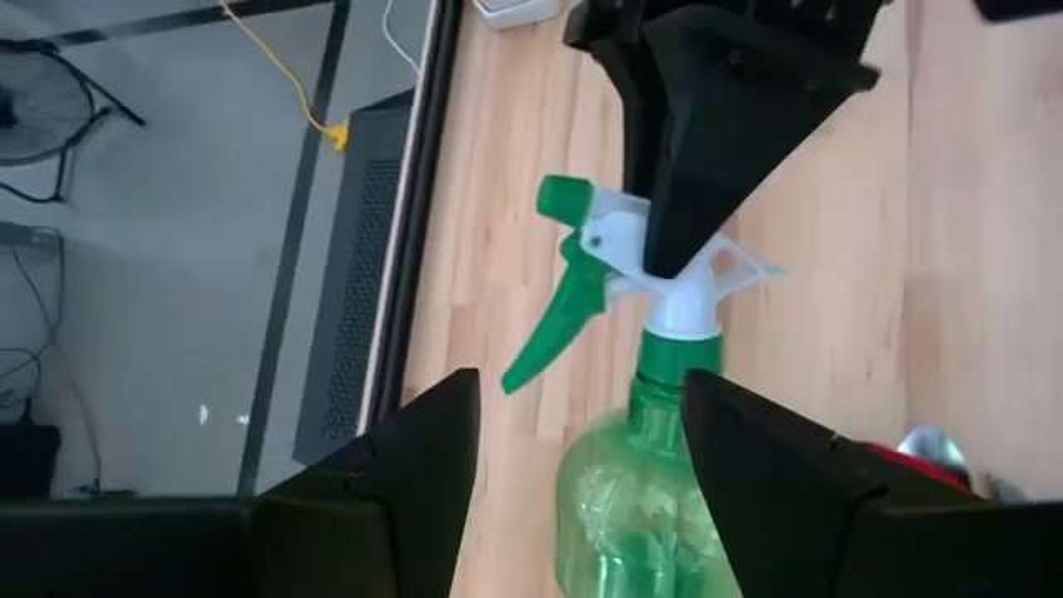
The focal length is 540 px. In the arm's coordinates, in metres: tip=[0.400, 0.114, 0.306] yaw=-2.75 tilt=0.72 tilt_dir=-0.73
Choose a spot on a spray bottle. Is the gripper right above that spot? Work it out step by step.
Spray bottle: at (640, 482)
Going straight down, the gripper lands at: (657, 424)
Error right in the image ≈ -0.008 m
Error up in the image ≈ -0.019 m
Image right, in the arm's axes = (cos(yaw), sin(yaw)) = (cos(-2.75), sin(-2.75)) = (-0.924, -0.382)
Image up, in the arm's axes = (-sin(yaw), cos(yaw)) = (0.382, -0.924)
Move = error right · image right + error up · image up = -0.008 · (-0.924, -0.382) + (-0.019) · (0.382, -0.924) = (0.000, 0.021) m
New position = tip + move = (0.400, 0.114) + (0.000, 0.021) = (0.400, 0.135) m
Length of the move = √(0.000² + 0.021²) = 0.021 m
Lined up (within 0.02 m)? 0.021 ≥ 0.02, so no
